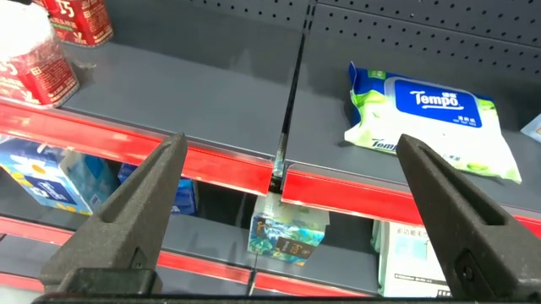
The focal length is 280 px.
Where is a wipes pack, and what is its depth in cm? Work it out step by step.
Position in the image: (425, 110)
Endpoints: (353, 103), (505, 141)
Apparent span = sqrt((505 - 353)**2 + (141 - 103)**2) = 157 px
Real span ~ 17.2 cm
Depth = focal length * real span / apparent span = 280 * 17.2 / 157 = 30.7 cm
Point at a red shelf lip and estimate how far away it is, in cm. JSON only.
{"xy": [314, 190], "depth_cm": 30.3}
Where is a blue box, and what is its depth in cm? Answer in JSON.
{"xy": [184, 205], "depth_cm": 69.6}
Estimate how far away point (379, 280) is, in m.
0.659
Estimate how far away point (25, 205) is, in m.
0.655
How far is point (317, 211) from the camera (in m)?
0.521
